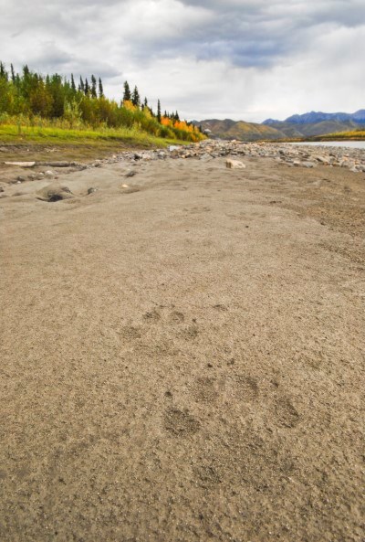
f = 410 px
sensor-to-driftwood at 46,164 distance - 2.64 meters.
